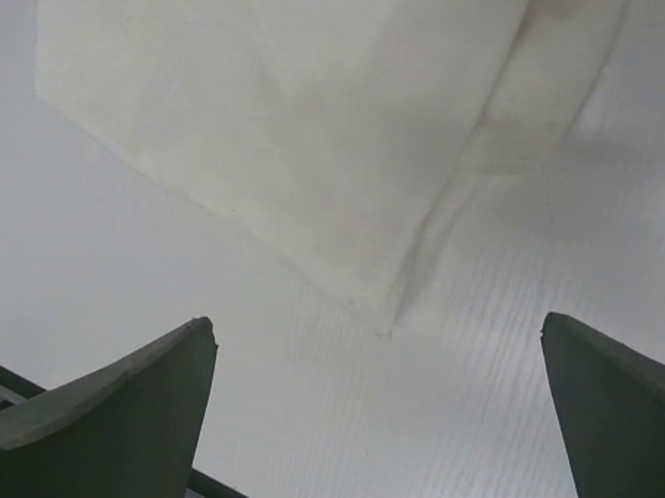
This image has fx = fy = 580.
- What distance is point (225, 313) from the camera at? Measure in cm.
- 35.5 cm from the camera.
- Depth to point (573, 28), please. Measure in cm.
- About 24.2 cm.
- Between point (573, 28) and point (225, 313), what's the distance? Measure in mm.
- Roughly 244 mm.
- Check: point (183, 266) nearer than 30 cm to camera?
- No
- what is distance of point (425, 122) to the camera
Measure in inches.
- The depth is 10.8 in.
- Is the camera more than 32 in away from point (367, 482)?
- No
